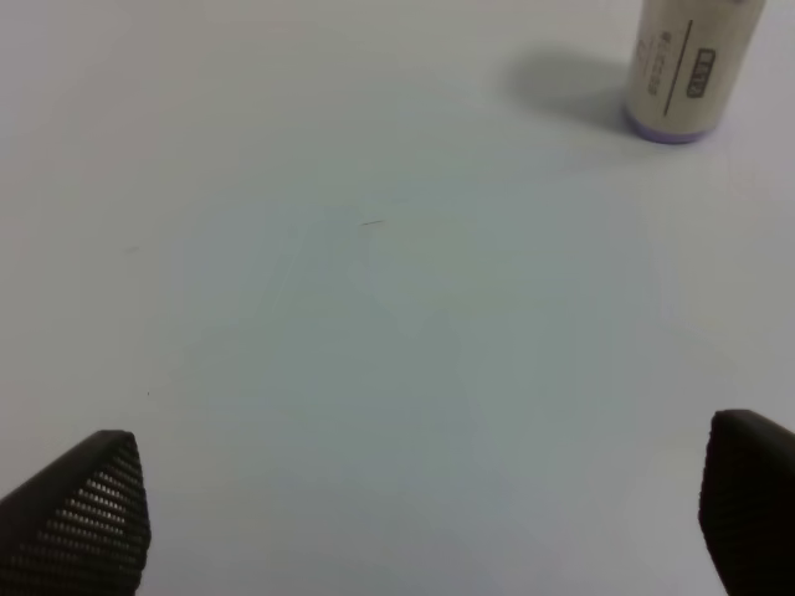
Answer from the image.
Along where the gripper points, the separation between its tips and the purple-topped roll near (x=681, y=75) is 35.6 cm.
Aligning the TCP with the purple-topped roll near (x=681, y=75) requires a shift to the right.
